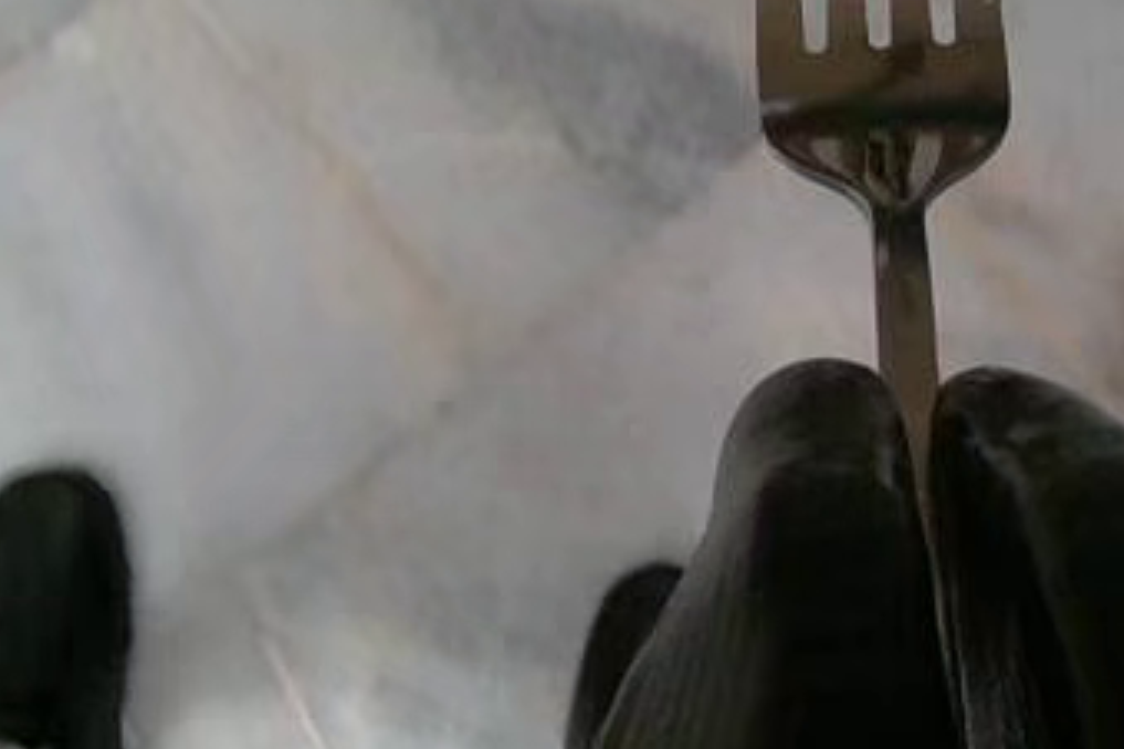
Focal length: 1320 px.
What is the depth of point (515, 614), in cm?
64.3
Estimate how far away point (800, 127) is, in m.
0.124
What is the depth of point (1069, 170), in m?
0.649
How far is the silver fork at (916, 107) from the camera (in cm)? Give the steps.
Actual size ≈ 2.3 cm
Edge pixels: (762, 121), (1007, 100)
Apparent size = √((1007 − 762)² + (121 − 100)²) = 246 px
Distance = focal length × actual size / apparent size = 1320 × 2.3 / 246 = 12.3 cm
